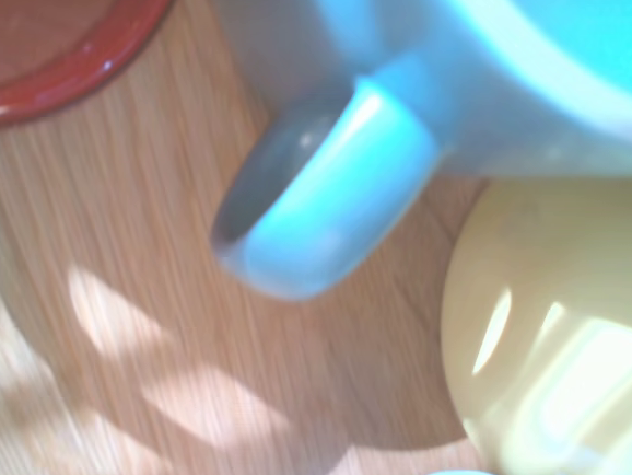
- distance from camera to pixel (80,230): 13.3 cm.
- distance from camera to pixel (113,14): 12.7 cm.
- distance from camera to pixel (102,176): 13.2 cm.
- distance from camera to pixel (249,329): 14.4 cm.
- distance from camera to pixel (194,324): 14.2 cm.
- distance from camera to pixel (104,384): 14.0 cm.
